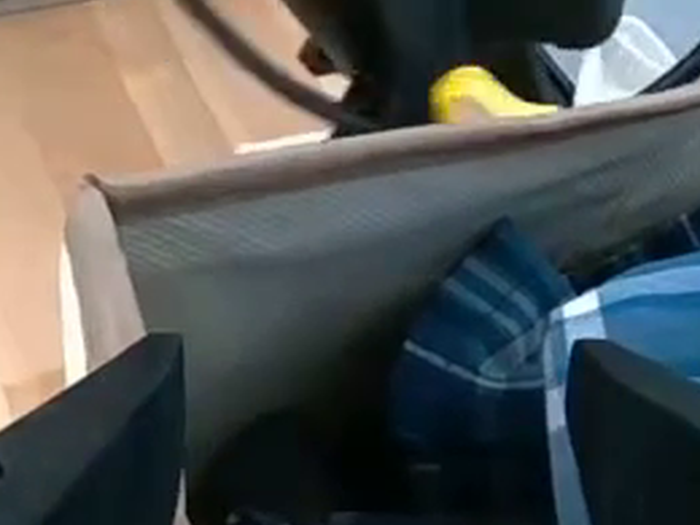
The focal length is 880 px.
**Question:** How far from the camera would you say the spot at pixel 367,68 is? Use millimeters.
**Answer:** 270 mm

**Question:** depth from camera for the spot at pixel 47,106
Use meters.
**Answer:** 0.383 m

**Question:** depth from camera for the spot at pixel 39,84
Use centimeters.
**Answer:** 38.8 cm

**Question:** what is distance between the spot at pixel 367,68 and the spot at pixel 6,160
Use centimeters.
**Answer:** 18.0 cm

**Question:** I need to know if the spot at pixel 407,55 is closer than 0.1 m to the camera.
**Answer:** no

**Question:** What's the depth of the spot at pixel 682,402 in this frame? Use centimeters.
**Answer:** 8.7 cm

